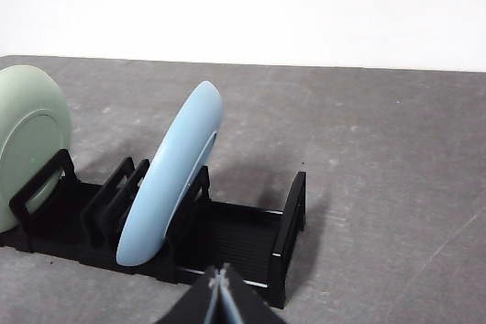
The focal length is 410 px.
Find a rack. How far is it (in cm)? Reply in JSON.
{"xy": [201, 240], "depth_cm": 47.4}
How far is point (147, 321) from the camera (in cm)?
40.9
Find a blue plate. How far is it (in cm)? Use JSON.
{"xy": [185, 148], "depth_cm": 32.5}
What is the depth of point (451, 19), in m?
0.654
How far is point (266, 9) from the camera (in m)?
0.737
